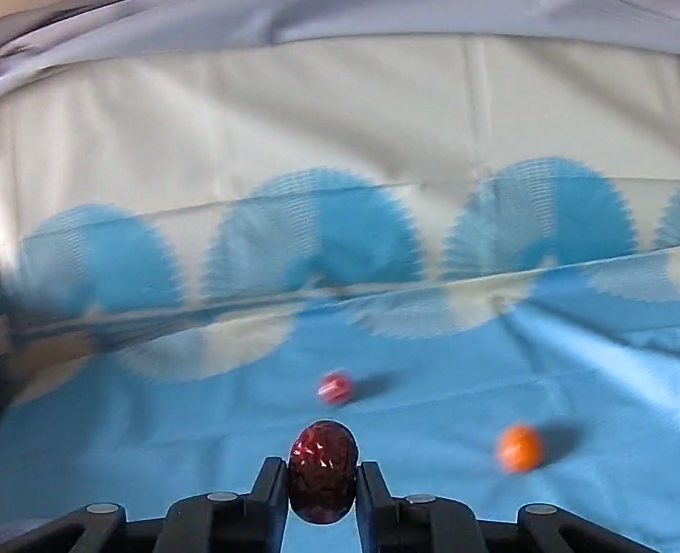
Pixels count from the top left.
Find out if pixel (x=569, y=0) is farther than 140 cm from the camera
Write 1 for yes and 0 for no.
0
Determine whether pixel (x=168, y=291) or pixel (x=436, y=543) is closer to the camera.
pixel (x=436, y=543)
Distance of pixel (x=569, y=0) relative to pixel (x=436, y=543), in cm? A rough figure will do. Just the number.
69
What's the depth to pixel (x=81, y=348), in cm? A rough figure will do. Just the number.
69
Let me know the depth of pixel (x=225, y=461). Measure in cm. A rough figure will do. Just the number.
47
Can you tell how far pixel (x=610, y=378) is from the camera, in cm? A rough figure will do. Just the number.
47
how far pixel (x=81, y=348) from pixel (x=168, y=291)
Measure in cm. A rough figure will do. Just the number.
16
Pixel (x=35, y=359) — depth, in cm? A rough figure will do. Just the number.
69
